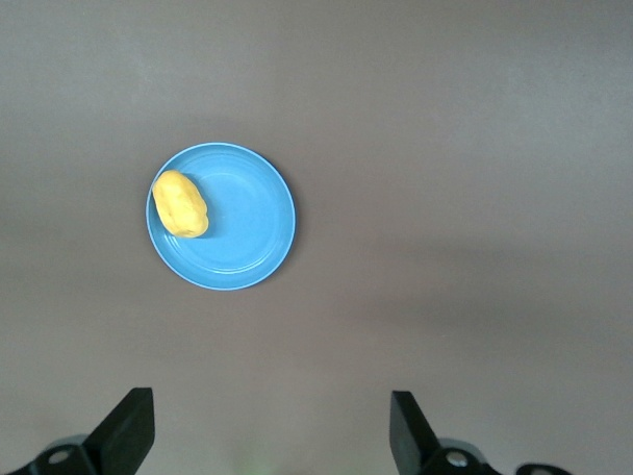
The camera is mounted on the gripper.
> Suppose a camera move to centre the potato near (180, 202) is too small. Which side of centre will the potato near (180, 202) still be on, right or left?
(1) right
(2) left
(2) left
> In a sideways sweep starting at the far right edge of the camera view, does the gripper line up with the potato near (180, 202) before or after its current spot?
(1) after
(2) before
(1) after
